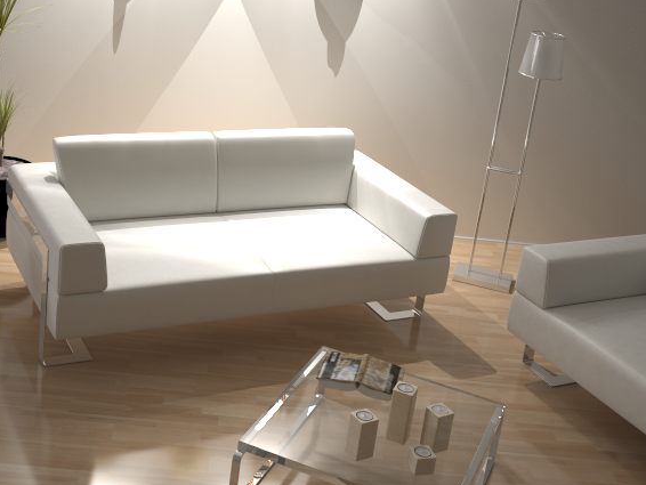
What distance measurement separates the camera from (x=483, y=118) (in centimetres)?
546

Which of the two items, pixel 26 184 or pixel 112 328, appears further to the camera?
pixel 26 184

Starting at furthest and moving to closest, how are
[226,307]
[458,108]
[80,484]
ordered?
[458,108] → [226,307] → [80,484]

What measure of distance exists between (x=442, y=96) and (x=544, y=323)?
5.67ft

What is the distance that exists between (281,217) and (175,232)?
21.7 inches

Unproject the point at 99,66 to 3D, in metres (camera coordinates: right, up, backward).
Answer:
(-1.19, 0.94, -5.22)

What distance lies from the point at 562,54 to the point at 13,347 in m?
2.79

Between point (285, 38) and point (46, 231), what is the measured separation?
2005 mm

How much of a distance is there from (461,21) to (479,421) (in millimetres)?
2486

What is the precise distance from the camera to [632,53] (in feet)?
17.6

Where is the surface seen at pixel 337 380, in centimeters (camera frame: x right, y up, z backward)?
(5, -47, -354)

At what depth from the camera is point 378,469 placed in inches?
125

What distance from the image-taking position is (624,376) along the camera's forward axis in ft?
12.3

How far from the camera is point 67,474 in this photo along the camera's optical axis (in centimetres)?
333

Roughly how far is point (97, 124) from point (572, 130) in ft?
8.51

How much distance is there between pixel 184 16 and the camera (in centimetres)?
514

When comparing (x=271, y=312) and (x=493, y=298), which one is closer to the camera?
(x=271, y=312)

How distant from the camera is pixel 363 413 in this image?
3.19 m

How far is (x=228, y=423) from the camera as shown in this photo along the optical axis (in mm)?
3727

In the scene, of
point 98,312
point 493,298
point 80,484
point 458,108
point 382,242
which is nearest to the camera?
point 80,484

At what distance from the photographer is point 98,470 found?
337cm

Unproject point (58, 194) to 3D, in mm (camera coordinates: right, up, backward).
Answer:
(-1070, 194, -4000)
